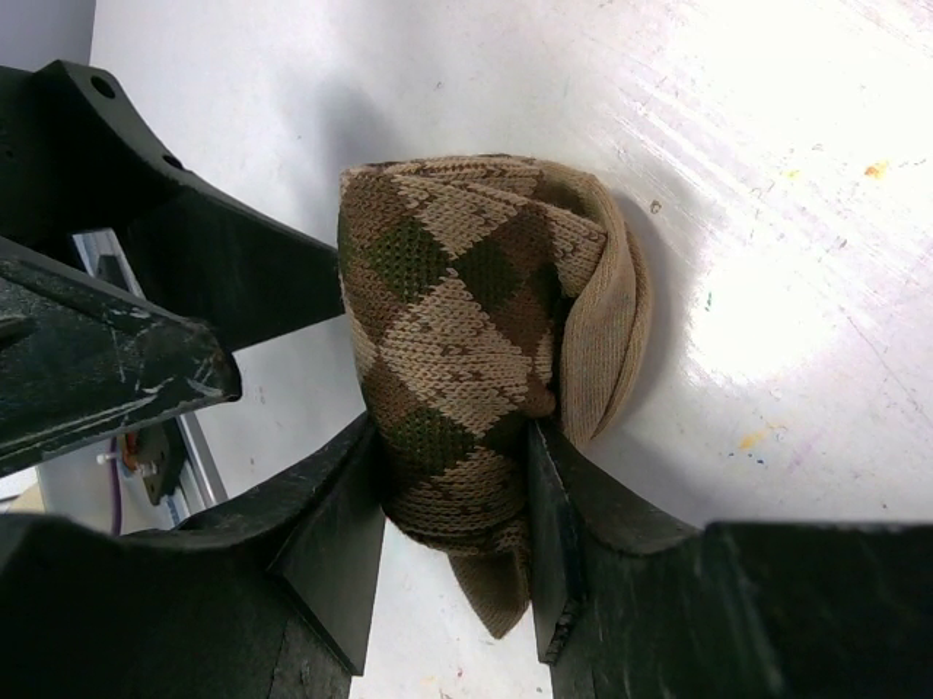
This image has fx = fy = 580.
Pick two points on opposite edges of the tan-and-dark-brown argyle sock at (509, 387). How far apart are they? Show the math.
Physical size: about 6.2 cm
Edges: (370, 413), (639, 363)
Apparent size = sqrt((639 - 370)^2 + (413 - 363)^2) = 274 px
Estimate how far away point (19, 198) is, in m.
0.158
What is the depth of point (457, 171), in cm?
11.4
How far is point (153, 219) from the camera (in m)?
0.174
